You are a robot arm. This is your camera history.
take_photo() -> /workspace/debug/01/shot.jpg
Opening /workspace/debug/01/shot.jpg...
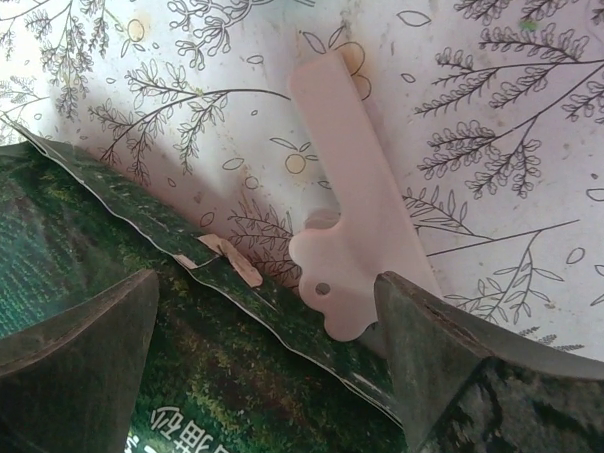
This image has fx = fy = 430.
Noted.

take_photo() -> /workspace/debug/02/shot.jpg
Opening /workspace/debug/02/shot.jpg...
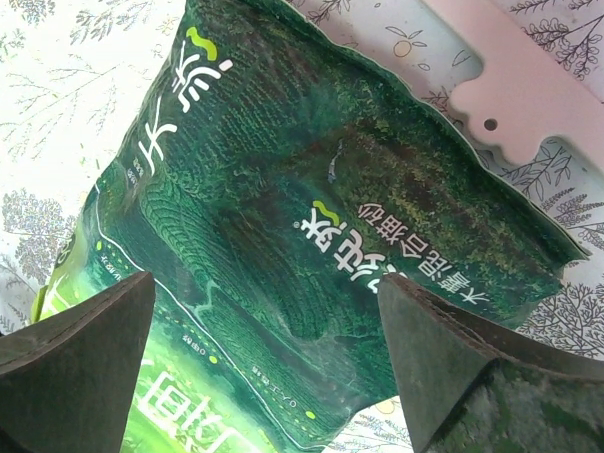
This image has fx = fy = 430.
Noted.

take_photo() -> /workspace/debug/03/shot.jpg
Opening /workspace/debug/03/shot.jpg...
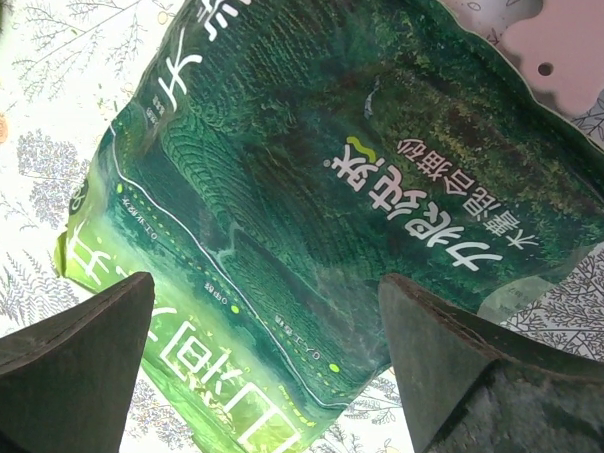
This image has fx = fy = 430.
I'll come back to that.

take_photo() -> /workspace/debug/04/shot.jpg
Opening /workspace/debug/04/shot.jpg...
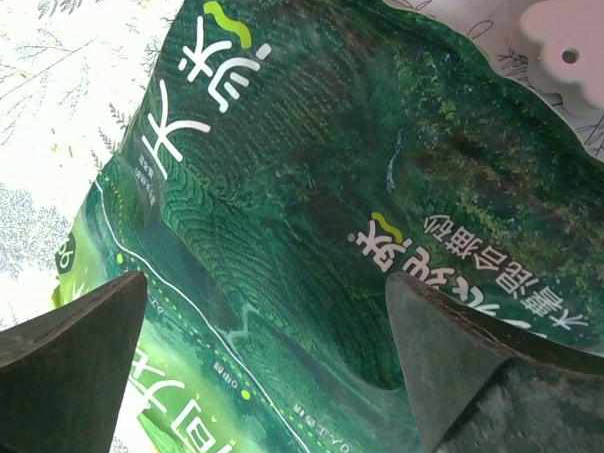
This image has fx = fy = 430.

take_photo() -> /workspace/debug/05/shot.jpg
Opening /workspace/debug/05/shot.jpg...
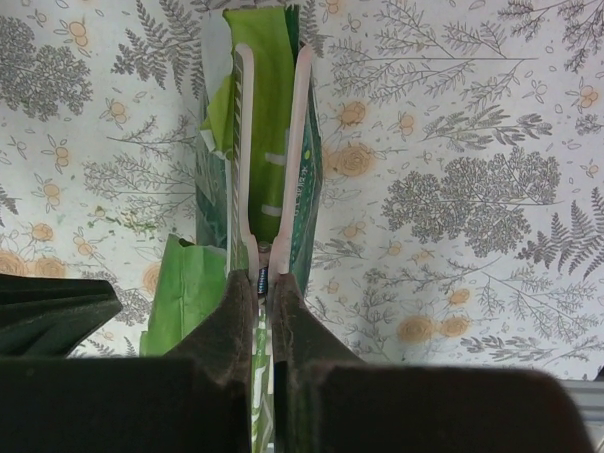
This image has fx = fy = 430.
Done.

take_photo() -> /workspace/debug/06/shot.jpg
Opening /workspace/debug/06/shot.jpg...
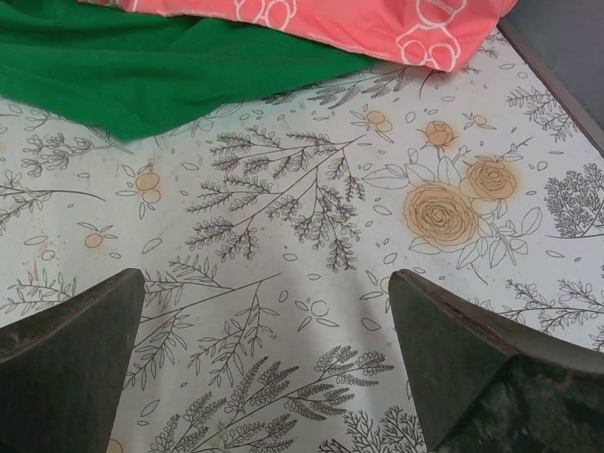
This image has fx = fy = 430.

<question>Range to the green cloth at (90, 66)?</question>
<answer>Around 229 millimeters.</answer>
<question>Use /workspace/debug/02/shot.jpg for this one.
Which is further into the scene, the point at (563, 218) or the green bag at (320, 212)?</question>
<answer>The point at (563, 218).</answer>
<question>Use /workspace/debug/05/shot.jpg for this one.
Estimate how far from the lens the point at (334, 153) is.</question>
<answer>Around 359 millimeters.</answer>
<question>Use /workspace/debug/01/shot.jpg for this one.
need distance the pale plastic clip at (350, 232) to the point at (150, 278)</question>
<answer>Around 72 millimeters.</answer>
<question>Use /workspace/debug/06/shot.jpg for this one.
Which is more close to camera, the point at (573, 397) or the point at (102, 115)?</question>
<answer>The point at (573, 397).</answer>
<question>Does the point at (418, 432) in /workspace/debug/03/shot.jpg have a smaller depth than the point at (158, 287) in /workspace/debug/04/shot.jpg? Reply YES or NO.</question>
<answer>YES.</answer>
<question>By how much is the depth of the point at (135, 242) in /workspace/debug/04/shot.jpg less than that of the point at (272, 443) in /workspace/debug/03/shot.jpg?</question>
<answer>59 millimeters.</answer>
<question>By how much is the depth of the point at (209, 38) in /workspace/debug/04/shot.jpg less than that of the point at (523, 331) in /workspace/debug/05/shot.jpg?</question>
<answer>315 millimeters.</answer>
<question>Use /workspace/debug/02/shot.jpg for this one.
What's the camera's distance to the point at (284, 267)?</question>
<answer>Around 175 millimeters.</answer>
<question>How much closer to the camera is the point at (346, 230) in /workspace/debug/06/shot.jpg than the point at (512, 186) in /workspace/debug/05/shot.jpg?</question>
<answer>166 millimeters.</answer>
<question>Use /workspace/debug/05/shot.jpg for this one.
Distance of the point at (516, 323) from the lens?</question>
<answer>Around 471 millimeters.</answer>
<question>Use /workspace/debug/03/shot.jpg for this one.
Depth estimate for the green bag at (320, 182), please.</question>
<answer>Around 169 millimeters.</answer>
